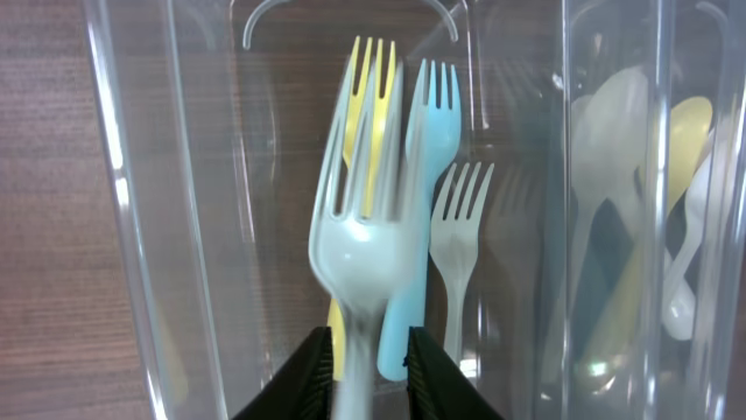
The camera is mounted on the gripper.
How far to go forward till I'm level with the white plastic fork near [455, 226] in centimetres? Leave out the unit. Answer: 10.1
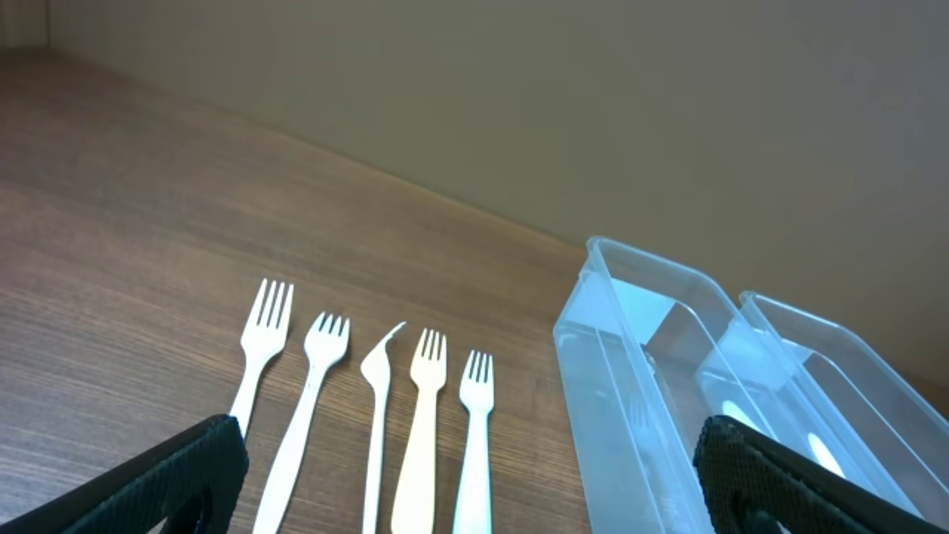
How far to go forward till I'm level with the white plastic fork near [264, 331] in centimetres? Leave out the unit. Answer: 20.0
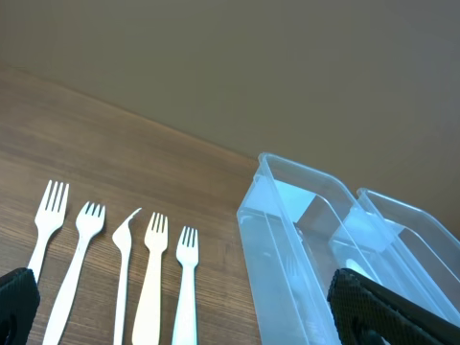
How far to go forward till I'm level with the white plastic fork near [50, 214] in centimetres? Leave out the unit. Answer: 20.0
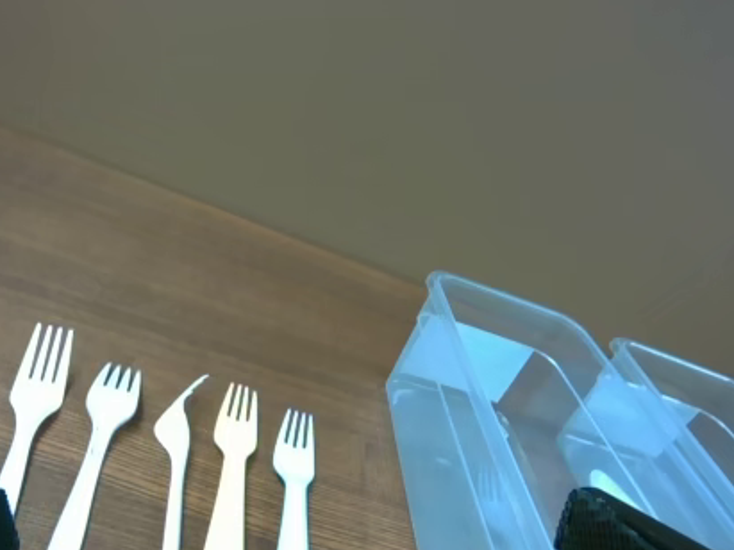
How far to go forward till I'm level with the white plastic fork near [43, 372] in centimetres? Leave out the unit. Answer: 21.4
